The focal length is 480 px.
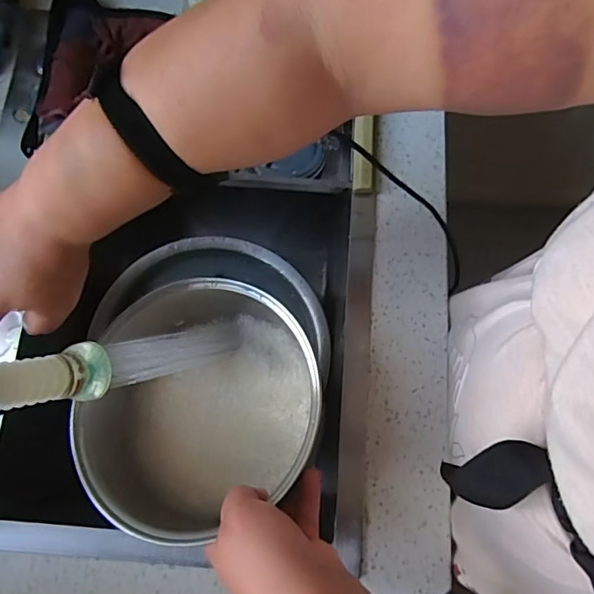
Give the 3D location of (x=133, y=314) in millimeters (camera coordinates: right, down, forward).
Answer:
(-145, 15, 430)

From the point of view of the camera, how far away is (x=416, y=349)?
0.472m

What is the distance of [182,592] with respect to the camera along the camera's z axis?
0.427m

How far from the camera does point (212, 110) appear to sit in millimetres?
238

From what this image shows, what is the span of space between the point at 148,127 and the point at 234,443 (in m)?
0.305

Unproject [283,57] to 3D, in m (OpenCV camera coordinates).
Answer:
(-0.006, -0.108, 0.218)

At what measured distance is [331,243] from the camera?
71.3 centimetres

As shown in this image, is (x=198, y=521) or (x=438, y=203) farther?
(x=438, y=203)

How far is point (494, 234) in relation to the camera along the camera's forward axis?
20.63 inches

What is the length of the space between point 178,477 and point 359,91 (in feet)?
1.208

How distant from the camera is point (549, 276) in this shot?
246mm

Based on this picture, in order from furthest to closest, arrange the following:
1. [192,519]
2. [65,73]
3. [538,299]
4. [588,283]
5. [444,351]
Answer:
[65,73], [444,351], [192,519], [538,299], [588,283]

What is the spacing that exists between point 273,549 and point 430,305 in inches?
11.11

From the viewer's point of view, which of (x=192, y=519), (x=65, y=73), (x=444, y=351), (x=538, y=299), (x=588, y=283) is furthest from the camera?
(x=65, y=73)

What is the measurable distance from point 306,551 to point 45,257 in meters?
0.249

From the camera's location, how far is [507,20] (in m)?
0.173

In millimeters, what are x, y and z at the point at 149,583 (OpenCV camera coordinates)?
(-127, 247, 418)

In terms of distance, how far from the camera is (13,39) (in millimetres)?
586

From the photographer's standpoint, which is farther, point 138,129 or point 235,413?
point 235,413

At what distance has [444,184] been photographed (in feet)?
1.677

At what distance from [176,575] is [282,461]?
134mm

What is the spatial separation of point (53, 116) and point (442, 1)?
1.457ft

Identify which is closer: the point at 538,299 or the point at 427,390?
the point at 538,299
